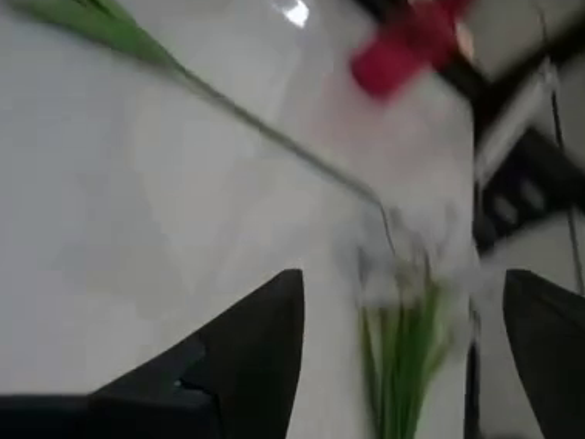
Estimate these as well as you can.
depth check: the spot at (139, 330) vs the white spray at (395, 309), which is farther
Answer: the white spray at (395, 309)
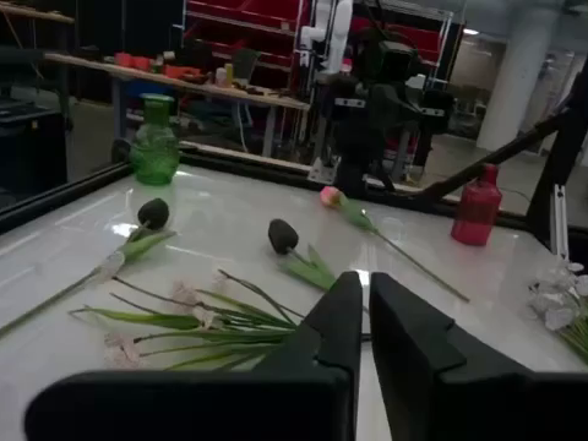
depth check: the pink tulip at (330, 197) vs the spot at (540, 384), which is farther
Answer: the pink tulip at (330, 197)
